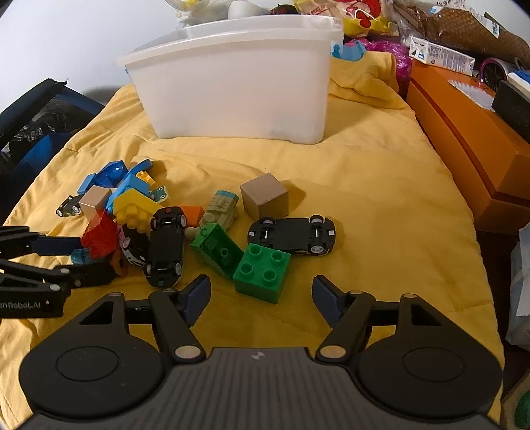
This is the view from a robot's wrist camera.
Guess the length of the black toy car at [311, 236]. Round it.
Around 7 centimetres.
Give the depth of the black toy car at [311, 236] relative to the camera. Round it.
Around 18 centimetres.
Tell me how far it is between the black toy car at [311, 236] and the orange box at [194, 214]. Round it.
Around 10 centimetres.
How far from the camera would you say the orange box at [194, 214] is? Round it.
Around 20 centimetres.
